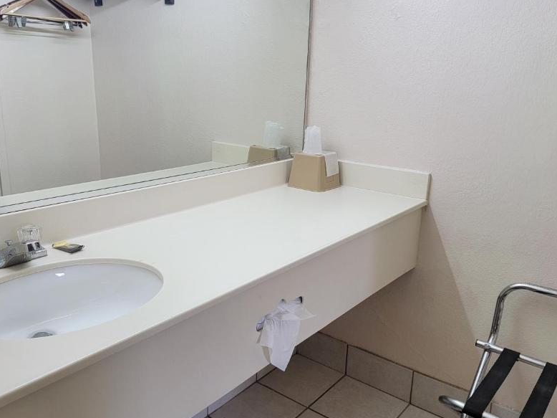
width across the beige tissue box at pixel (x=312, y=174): 0.12 metres.
